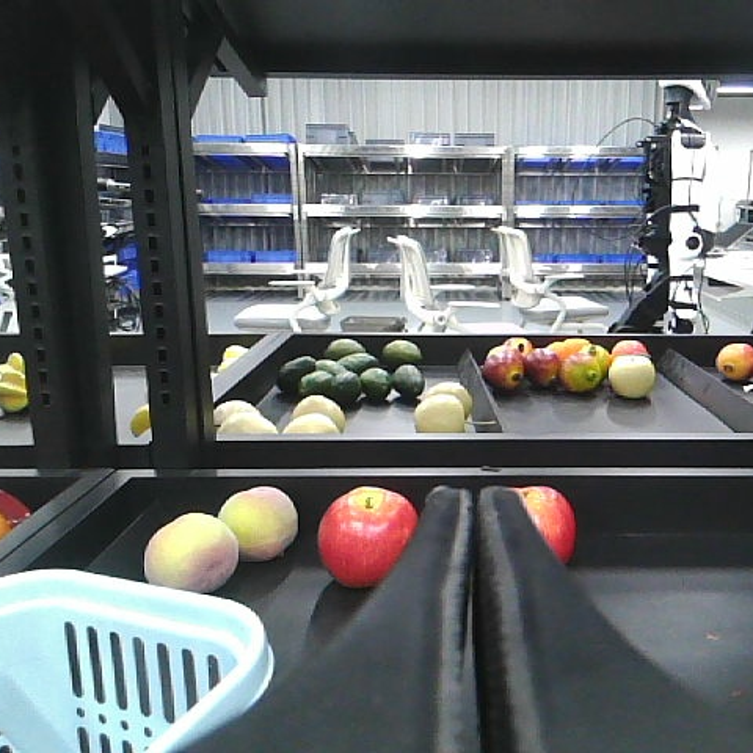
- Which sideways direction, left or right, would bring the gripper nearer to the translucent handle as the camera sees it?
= left
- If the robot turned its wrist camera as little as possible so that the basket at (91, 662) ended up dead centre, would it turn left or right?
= left
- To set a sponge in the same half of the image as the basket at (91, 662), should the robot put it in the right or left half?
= left
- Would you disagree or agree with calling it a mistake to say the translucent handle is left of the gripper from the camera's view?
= disagree
